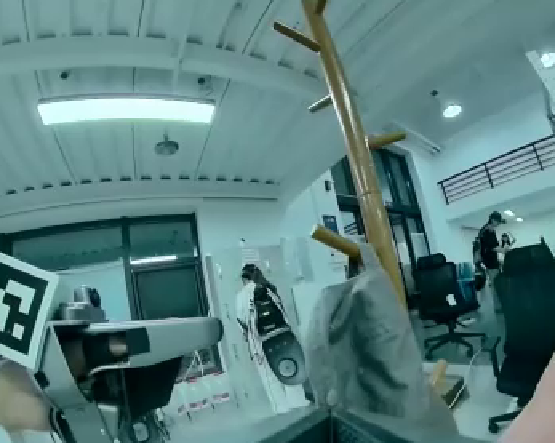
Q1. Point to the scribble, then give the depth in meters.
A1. not in this picture

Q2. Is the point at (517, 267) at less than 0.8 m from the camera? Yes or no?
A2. no

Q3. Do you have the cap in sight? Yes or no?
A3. yes

